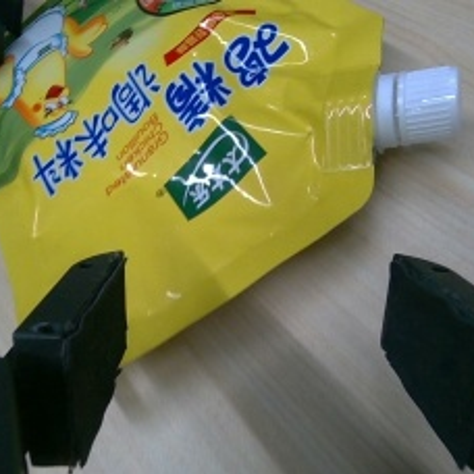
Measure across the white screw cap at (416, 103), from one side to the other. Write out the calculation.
Actual size ≈ 2.0 cm
Edges: (412, 72), (421, 142)
Size in pixels = sqrt((421 - 412)^2 + (142 - 72)^2) = 71 px
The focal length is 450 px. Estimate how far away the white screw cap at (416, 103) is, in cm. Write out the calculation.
Depth = focal length * actual size / size in pixels = 450 * 2.0 / 71 = 12.7 cm
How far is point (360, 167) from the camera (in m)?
0.13
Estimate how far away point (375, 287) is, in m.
0.13
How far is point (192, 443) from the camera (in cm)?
12.5
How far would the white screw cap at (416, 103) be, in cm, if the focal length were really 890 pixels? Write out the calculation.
Depth = focal length * actual size / size in pixels = 890 * 2.0 / 71 = 25.1 cm
